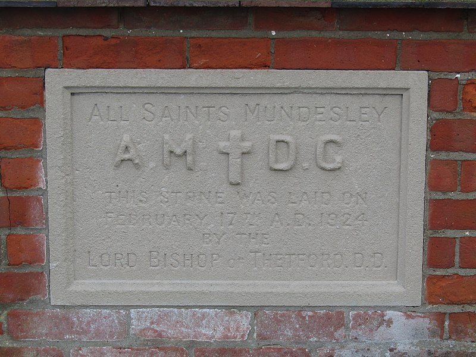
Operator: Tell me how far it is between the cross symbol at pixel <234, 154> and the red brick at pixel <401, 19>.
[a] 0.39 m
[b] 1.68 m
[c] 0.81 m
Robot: [a]
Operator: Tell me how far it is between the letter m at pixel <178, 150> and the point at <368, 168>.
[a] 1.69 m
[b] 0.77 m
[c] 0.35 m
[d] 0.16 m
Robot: [c]
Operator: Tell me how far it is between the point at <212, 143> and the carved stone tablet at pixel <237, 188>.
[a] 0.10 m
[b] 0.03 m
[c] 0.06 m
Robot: [a]
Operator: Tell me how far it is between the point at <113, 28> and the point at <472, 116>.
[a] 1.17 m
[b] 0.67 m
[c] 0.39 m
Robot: [b]
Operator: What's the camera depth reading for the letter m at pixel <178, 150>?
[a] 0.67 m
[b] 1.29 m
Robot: [b]
